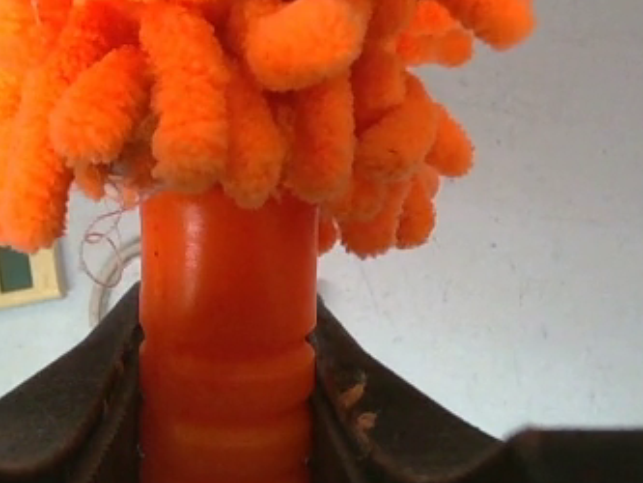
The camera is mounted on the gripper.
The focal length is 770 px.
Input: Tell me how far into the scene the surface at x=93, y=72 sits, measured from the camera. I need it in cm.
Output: About 8.2cm from the camera.
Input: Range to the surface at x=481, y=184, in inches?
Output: I'd say 18.1in.
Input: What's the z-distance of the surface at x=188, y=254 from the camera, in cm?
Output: Its depth is about 10.1cm.
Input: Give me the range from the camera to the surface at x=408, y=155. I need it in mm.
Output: The depth is 102mm.
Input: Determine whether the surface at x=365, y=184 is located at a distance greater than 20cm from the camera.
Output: Nope.
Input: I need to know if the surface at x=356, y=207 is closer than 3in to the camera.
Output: Nope.
